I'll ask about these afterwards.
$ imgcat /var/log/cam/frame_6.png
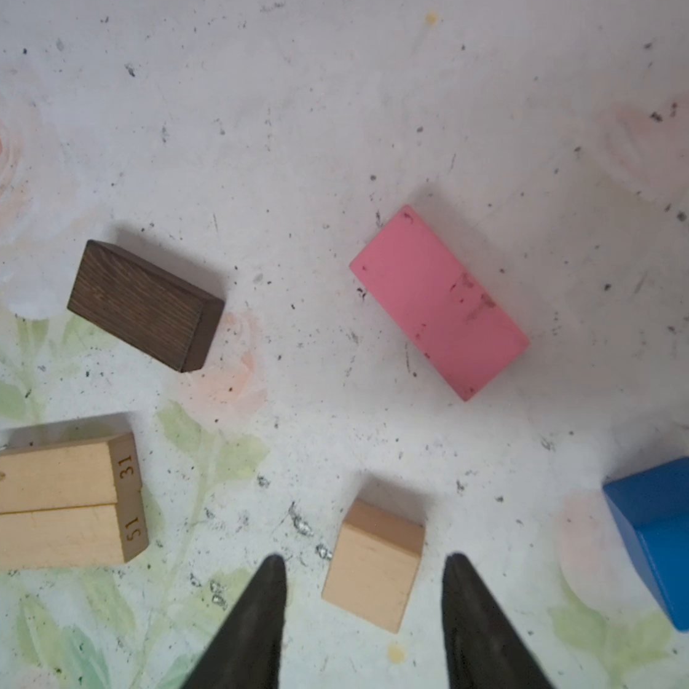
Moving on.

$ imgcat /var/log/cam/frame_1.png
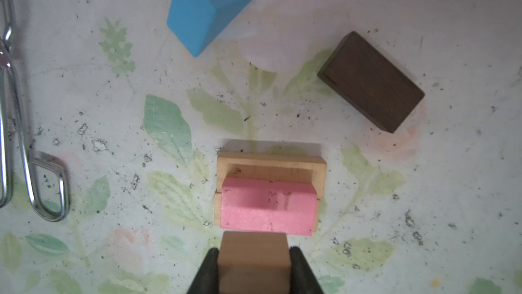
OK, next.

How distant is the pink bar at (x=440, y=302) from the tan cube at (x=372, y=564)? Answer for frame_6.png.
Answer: I'd say 0.087 meters.
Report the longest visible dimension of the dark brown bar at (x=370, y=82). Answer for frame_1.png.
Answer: Around 0.061 meters, longest side.
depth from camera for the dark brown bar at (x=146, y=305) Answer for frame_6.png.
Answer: Its depth is about 0.164 meters.
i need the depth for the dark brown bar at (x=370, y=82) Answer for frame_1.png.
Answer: Approximately 0.131 meters.
